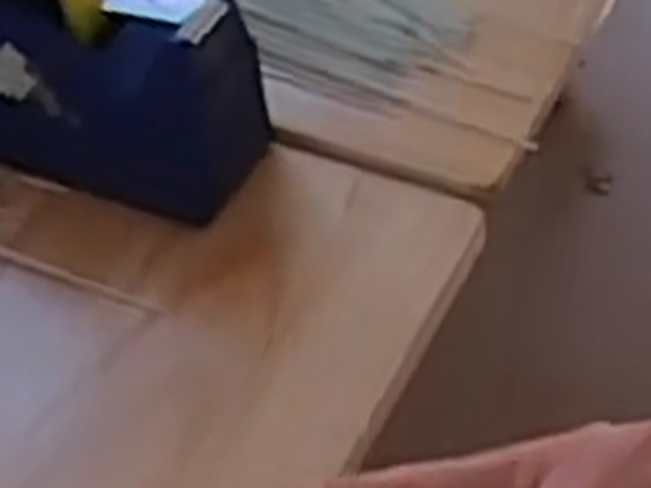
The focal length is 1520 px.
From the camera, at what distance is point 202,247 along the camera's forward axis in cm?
69.8

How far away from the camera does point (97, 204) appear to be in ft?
2.336

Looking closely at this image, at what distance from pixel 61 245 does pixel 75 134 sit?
53 millimetres

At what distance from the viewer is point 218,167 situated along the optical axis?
26.50 inches

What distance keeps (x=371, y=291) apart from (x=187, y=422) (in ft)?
0.338

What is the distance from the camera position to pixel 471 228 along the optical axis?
691mm

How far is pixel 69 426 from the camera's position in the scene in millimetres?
660

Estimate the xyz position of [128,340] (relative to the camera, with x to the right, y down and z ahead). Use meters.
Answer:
(-0.087, 0.042, 0.672)

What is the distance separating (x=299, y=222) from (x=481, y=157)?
3.56 inches

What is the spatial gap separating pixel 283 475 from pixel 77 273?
0.131 metres

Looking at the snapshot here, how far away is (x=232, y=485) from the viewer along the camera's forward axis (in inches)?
26.30

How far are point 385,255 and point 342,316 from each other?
0.114ft

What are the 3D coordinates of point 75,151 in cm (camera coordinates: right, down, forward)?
(-11.5, -4.2, 69.5)

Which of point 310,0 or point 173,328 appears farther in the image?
point 310,0

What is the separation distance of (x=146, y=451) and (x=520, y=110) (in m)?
0.240

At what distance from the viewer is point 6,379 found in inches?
26.15

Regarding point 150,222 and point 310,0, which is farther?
point 310,0

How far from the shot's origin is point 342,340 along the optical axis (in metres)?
0.694

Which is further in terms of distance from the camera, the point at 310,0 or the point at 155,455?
the point at 310,0

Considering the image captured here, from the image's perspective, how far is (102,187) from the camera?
2.329ft

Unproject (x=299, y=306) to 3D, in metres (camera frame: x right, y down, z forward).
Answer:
(-0.012, 0.029, 0.698)
